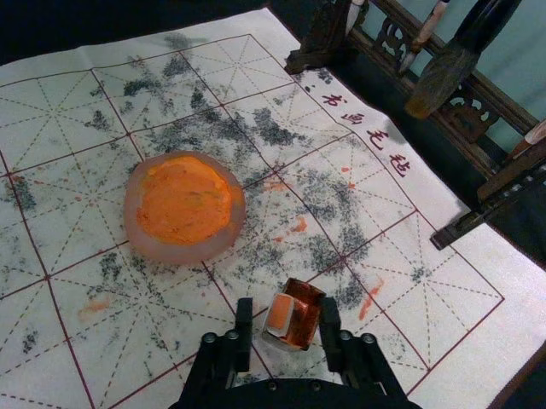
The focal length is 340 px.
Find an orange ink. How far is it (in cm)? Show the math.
Position in the image: (186, 198)
Opposite edges: (143, 193), (230, 209)
Size in pixels = sqrt((230 - 143)^2 + (209 - 193)^2) = 88 px
True size ≈ 6.9 cm
Depth = focal length * true size / size in pixels = 340 * 6.9 / 88 = 26.7 cm
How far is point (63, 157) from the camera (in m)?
0.285
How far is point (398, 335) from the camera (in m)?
0.249
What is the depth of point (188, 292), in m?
0.241
